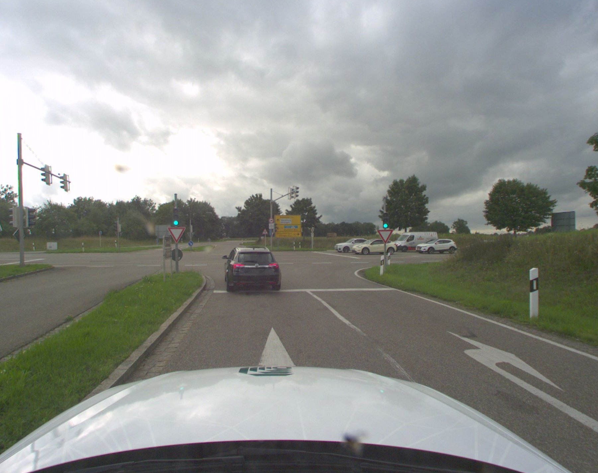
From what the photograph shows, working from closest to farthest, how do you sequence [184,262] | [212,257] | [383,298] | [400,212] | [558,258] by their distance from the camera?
1. [383,298]
2. [558,258]
3. [184,262]
4. [212,257]
5. [400,212]

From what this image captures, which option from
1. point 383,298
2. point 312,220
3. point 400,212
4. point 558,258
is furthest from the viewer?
point 312,220

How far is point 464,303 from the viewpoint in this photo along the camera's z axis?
337 inches

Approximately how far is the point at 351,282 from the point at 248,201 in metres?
60.4

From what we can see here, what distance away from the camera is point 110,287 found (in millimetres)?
11321

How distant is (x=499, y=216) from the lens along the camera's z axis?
55.9 metres

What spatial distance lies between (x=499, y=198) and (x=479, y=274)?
50474mm

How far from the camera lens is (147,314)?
5.98 metres

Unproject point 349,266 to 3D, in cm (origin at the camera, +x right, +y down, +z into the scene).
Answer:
(317, 194, 2181)

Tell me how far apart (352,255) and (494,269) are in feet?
60.5

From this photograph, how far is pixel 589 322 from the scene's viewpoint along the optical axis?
6662 millimetres

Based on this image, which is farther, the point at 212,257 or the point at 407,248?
the point at 407,248

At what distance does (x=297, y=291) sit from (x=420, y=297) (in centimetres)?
362

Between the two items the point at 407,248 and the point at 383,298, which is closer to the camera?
the point at 383,298

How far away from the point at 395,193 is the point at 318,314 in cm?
5013

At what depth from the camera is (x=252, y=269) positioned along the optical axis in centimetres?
983

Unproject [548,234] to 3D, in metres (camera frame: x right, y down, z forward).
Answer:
(8.33, -0.06, 12.05)

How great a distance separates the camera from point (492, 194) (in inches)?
2302

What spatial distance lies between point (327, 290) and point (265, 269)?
7.93 ft

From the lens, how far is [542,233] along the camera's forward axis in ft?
42.9

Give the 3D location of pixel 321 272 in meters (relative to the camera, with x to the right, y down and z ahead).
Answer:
(1.10, 1.91, 17.75)

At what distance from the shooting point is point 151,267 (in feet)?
62.5
